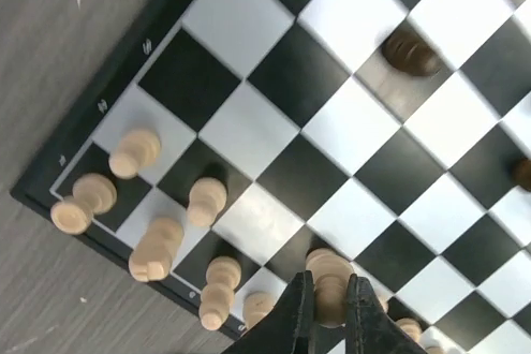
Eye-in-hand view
1. Looking at the light tan wooden pawn @ column 153, row 253, how wide is it in meters? Return JSON.
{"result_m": 0.016}
2. how far away is the black-and-white checked board from the camera in this shot
I need it in meters. Return JSON.
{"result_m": 0.212}
3. Measure how far the black-and-white checked board @ column 363, row 156 and the light tan wooden pawn @ column 153, row 253 are from each other. I need it in meters. Return JSON.
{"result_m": 0.099}
